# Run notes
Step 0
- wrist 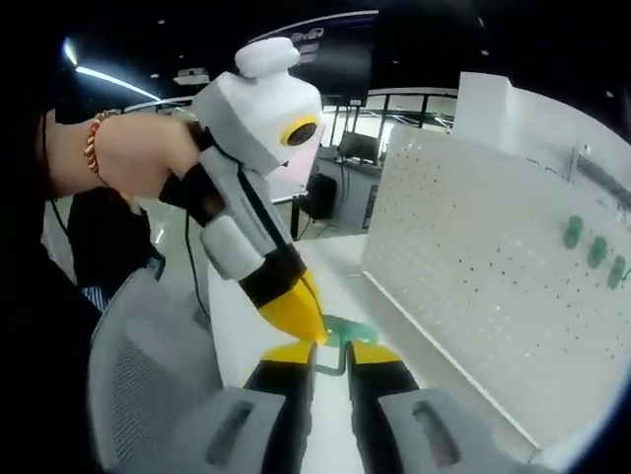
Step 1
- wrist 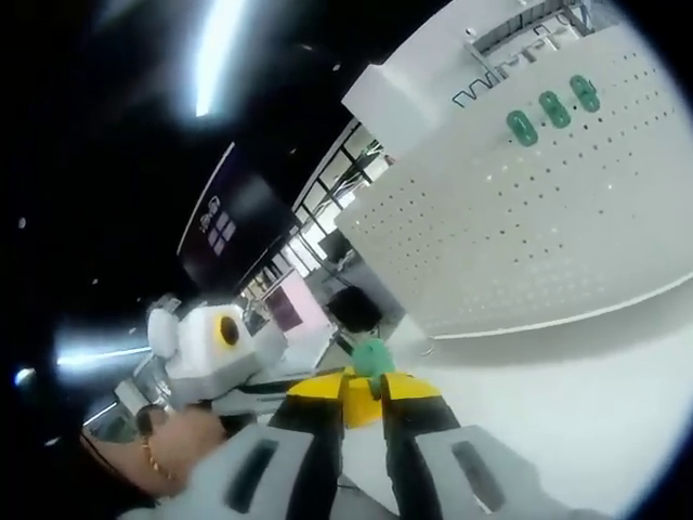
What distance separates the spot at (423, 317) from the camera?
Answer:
511 millimetres
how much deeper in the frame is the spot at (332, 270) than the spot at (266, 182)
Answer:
2629 millimetres
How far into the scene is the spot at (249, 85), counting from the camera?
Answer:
1513 millimetres
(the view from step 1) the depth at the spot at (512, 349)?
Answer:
332 millimetres
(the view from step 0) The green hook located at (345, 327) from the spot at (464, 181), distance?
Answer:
300 millimetres
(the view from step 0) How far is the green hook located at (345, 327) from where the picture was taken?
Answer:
135 millimetres
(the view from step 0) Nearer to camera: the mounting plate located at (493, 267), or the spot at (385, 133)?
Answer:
the mounting plate located at (493, 267)
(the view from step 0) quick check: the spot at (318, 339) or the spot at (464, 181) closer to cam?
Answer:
the spot at (318, 339)
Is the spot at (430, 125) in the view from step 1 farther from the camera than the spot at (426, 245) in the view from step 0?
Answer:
yes
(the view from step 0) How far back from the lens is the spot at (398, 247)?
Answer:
434 millimetres
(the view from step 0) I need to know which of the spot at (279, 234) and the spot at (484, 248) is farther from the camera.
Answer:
the spot at (484, 248)
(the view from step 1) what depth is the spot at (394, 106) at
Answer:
2280 millimetres
